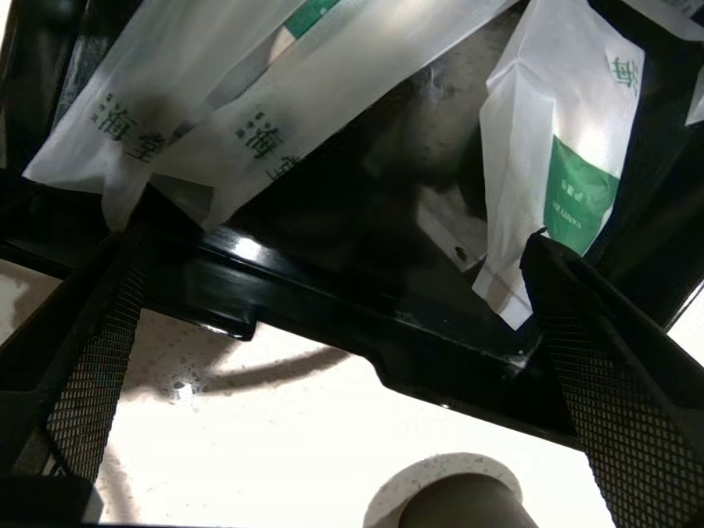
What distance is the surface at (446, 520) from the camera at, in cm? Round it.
Measured from the camera, the surface at (446, 520) is 22 cm away.
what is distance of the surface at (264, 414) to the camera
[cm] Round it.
The surface at (264, 414) has a depth from the camera of 21 cm.
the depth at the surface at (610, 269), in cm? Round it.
In camera coordinates, the surface at (610, 269) has a depth of 20 cm.
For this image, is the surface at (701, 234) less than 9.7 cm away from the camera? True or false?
false
